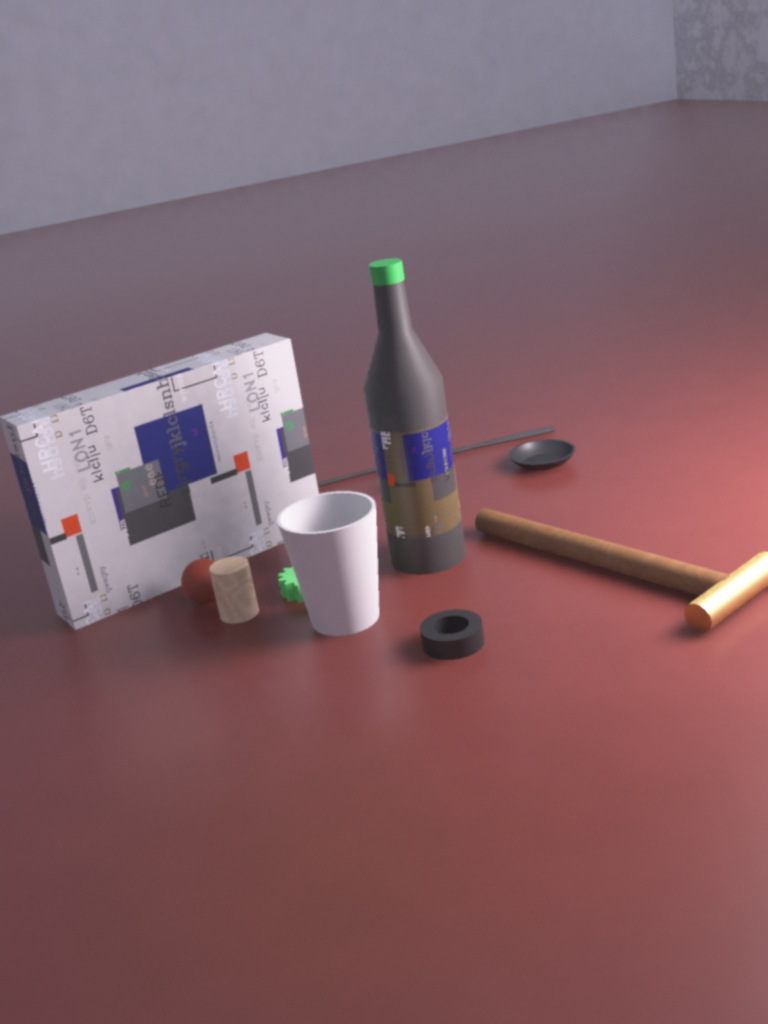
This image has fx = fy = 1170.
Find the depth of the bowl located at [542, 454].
around 1.381 metres
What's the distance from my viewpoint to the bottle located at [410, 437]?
around 1.091 metres
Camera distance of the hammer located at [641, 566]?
around 1.058 metres
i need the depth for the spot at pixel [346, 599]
around 1.042 metres
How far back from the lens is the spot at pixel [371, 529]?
around 1.034 metres
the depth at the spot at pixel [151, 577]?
around 1.184 metres
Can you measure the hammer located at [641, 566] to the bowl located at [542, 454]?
around 0.346 metres
